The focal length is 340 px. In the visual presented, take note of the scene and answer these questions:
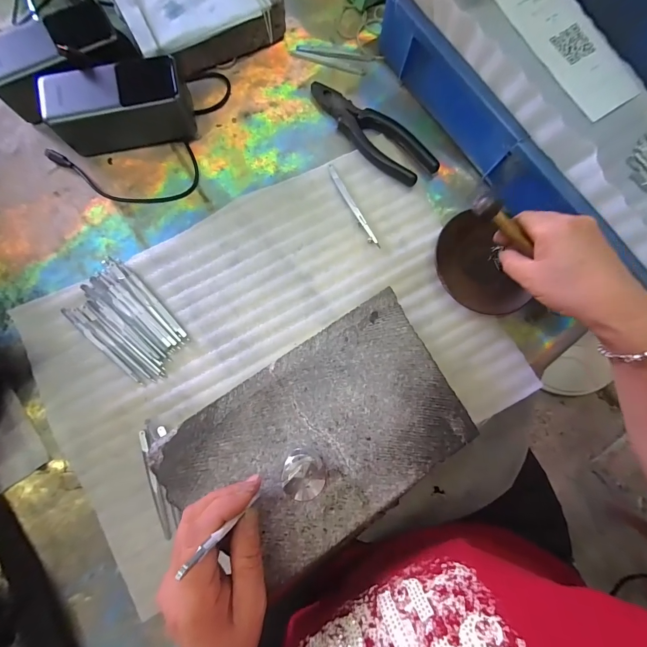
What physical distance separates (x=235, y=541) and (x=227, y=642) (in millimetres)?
54

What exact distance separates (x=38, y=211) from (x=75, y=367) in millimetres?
175

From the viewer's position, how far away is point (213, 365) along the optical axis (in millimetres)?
336

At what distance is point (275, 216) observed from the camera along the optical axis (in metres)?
0.366

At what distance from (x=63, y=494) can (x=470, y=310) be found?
17.29 inches

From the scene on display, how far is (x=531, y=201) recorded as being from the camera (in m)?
0.354

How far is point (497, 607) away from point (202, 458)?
0.741 ft

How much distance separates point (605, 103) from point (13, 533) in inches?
30.84

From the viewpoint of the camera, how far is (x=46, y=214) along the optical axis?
1.166 feet

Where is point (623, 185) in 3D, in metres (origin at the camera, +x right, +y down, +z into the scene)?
(0.355, -0.163, 0.397)

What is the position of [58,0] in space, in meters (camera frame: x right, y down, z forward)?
(-0.294, -0.358, 0.372)

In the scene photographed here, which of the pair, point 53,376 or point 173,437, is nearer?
point 173,437

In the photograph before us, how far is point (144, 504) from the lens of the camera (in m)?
0.319

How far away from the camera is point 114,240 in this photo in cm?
34.9

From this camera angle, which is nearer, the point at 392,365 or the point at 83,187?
the point at 392,365

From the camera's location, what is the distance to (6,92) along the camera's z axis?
0.331 m

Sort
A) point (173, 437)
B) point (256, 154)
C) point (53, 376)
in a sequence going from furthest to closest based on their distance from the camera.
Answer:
point (256, 154) > point (53, 376) > point (173, 437)

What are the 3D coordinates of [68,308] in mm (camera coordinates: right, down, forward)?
(-253, -15, 332)

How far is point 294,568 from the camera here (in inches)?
10.47

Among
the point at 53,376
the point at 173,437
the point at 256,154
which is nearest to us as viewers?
the point at 173,437

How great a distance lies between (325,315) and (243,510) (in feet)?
0.633

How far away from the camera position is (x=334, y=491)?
278 mm
